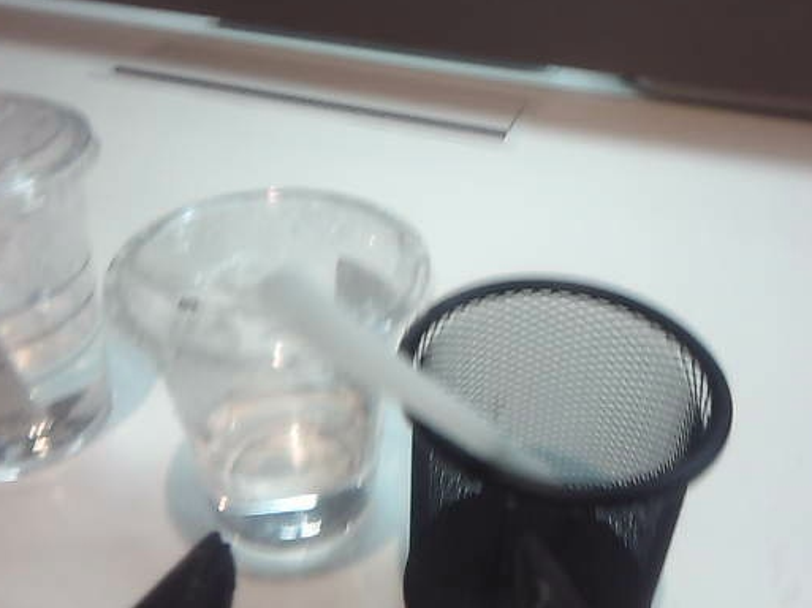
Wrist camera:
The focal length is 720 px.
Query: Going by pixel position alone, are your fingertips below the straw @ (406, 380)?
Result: yes
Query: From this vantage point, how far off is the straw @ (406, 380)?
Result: roughly 18.7 centimetres
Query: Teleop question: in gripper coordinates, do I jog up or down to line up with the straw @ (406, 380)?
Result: down
